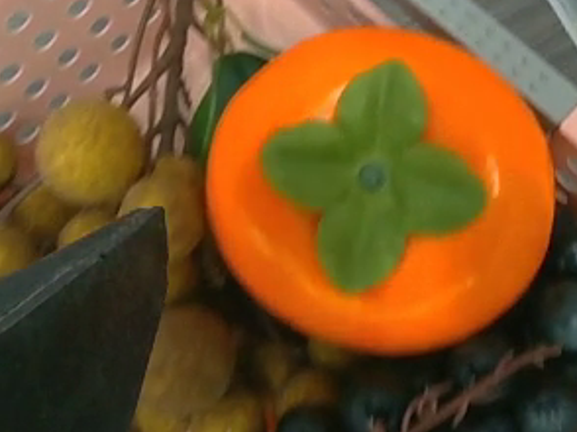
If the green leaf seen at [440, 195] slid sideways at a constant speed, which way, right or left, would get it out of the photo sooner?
right
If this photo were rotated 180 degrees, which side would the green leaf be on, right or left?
left
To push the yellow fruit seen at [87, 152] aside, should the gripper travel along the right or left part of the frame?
left
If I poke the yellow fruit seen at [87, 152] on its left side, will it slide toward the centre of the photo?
yes
